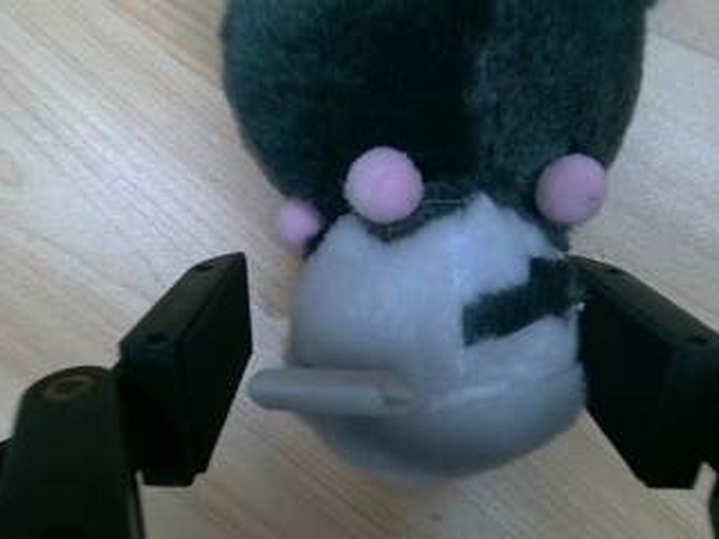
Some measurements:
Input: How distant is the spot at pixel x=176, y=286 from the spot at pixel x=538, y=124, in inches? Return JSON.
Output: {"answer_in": 2.4}
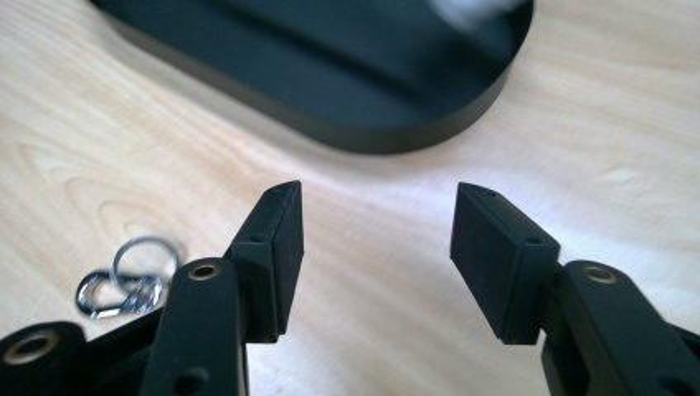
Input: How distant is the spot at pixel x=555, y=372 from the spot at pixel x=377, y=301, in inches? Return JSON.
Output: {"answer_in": 4.1}
